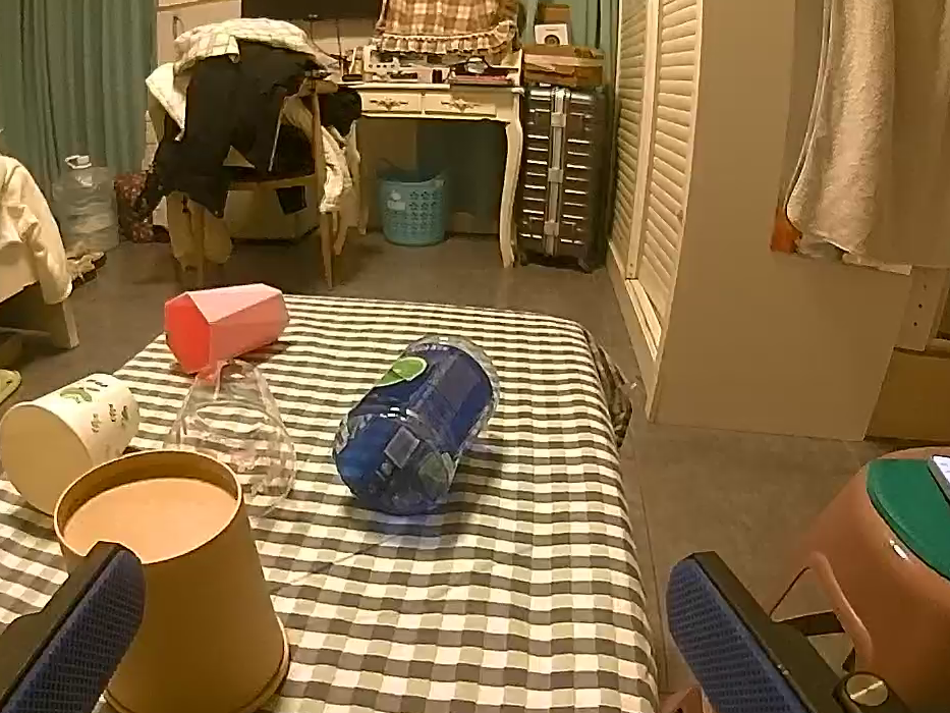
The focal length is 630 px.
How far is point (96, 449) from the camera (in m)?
0.317
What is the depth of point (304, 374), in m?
0.498
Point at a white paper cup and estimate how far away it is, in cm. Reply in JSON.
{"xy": [64, 426], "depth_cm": 30.4}
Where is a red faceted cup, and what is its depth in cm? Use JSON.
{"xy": [224, 321], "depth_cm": 47.7}
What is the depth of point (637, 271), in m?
1.974
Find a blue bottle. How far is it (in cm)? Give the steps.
Position in the image: (417, 423)
Endpoints: (363, 397), (466, 452)
Size in pixels = √((466 − 363)² + (452 − 397)²) = 117 px
Actual size ≈ 6.2 cm
Distance from the camera = focal length × actual size ÷ size in pixels = 630 × 6.2 ÷ 117 = 33.4 cm
